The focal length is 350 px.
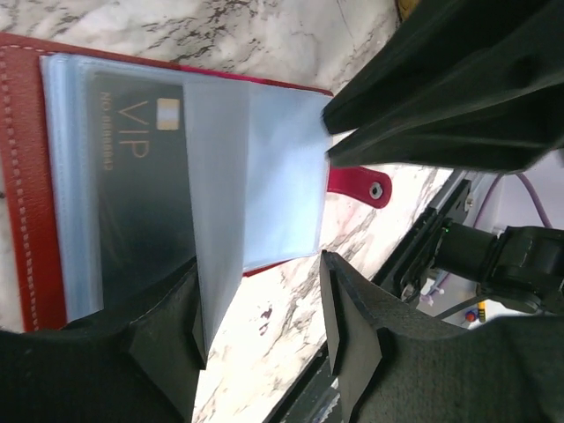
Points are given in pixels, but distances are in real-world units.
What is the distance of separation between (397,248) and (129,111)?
320 mm

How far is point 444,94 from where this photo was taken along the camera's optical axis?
110mm

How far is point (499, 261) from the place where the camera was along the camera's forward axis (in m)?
0.370

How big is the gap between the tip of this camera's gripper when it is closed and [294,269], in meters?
0.089

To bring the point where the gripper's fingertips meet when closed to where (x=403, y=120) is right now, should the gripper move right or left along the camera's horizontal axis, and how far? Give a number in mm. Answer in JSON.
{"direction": "right", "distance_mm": 49}

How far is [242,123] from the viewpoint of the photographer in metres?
0.155

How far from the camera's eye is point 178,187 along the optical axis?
13.8 cm

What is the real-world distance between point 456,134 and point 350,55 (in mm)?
110

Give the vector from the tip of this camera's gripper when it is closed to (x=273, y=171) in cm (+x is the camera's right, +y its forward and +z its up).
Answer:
(0.1, 2.9, 4.2)

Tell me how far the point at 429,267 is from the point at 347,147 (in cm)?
34.0

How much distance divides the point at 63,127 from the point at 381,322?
0.104 m

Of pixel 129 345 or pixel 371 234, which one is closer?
pixel 129 345

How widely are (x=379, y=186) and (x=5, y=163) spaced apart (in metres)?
0.167

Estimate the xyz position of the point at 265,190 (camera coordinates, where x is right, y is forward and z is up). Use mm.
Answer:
(-10, 178, 13)

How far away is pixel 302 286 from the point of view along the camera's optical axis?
0.250 meters

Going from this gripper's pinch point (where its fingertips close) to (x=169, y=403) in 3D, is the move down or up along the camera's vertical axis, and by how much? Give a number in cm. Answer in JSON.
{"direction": "down", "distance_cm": 3.0}

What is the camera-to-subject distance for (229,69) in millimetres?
152

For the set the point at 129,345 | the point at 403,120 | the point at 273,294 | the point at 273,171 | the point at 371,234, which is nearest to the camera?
the point at 129,345

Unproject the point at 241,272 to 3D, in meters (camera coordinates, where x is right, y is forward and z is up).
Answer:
(-0.023, 0.187, -0.031)

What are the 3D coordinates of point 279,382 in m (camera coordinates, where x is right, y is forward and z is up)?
(-0.004, 0.267, -0.129)

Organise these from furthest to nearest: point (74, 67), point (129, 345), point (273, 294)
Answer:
point (273, 294), point (74, 67), point (129, 345)

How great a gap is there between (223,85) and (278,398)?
0.789 feet

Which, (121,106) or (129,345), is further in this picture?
(121,106)

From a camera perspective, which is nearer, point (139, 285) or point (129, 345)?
point (129, 345)

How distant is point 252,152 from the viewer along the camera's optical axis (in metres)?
0.165

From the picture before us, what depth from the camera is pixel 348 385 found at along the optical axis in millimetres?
97

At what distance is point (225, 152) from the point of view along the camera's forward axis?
0.143 m
